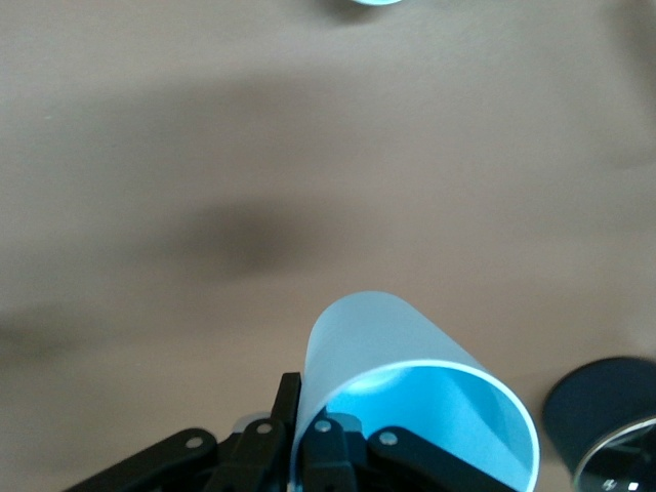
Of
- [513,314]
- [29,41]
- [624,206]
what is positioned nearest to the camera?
[29,41]

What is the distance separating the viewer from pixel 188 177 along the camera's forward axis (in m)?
0.371

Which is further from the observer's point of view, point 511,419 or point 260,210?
point 260,210

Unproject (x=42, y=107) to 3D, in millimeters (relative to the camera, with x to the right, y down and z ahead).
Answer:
(-252, -123, 343)

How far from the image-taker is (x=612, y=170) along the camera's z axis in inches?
14.52

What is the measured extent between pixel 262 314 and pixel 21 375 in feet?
1.021

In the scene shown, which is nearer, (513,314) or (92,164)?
(92,164)

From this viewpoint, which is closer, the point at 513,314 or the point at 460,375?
the point at 460,375

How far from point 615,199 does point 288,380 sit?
1.263ft

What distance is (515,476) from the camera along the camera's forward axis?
127 millimetres

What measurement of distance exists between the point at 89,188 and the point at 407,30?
1.051 ft

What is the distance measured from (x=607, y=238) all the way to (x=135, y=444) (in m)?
0.616

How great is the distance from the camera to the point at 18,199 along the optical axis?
37.9 centimetres

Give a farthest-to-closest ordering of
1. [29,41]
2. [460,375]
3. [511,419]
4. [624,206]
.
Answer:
1. [624,206]
2. [29,41]
3. [460,375]
4. [511,419]

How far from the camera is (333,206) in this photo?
1.259 ft

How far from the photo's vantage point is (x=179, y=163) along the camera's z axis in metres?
0.365

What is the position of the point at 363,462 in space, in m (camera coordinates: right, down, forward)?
(0.009, 0.059, 0.108)

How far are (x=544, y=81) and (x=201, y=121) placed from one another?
11.77 inches

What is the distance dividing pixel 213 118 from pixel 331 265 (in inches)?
7.09

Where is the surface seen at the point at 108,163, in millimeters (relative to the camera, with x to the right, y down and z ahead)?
(-206, -78, 365)

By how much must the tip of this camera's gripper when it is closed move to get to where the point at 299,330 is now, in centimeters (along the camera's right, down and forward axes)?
(-2.4, 3.4, 28.3)

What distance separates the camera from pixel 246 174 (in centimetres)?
37.0

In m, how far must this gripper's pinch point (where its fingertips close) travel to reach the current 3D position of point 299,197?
0.242

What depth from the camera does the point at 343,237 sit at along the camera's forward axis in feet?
1.305

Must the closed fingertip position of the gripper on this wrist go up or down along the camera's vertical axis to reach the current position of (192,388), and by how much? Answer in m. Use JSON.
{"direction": "down", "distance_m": 0.113}

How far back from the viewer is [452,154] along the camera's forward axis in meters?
0.362

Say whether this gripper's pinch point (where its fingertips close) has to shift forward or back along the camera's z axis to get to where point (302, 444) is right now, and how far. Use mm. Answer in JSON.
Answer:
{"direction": "back", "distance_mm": 54}
